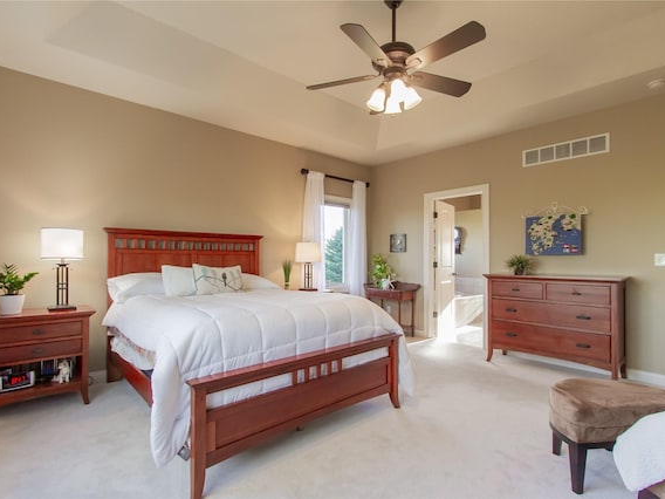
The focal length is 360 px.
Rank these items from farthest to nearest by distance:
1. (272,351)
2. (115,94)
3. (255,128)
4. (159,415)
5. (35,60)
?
(255,128) > (115,94) > (35,60) > (272,351) > (159,415)

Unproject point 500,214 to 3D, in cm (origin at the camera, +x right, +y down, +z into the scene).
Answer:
(221, -46, 470)

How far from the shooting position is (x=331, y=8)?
2.85m

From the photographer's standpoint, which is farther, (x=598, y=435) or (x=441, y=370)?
(x=441, y=370)

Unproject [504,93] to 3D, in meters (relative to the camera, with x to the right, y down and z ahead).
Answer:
(1.88, -1.71, 3.91)

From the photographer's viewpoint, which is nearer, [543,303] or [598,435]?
[598,435]

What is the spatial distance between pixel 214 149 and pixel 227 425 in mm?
3470

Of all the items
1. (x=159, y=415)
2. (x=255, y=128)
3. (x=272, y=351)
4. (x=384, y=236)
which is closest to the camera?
(x=159, y=415)

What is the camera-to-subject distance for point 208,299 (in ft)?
10.0

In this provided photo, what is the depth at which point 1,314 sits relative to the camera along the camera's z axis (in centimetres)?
276

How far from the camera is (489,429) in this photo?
2580mm

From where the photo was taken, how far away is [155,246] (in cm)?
394

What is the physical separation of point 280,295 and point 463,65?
2981 mm

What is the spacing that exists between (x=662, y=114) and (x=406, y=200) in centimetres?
314

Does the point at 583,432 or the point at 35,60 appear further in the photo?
the point at 35,60

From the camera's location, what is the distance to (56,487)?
6.26 feet

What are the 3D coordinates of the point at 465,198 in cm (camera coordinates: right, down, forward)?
(289, -111, 775)

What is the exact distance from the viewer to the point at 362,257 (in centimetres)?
601

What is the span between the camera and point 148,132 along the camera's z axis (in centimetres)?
392

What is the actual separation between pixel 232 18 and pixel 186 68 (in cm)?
70

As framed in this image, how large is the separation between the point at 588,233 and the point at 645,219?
50cm

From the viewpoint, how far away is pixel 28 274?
2.92 metres

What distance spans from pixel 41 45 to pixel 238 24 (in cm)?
154
